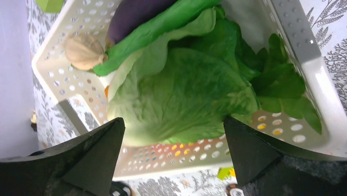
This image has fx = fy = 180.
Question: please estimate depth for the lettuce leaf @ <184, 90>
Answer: It's 0.132 metres away.

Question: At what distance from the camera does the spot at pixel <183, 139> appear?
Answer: It's roughly 0.177 metres from the lens.

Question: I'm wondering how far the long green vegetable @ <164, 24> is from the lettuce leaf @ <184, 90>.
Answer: Estimated: 0.070 metres.

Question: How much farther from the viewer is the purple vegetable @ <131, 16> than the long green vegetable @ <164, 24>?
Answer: It's 0.027 metres deeper.

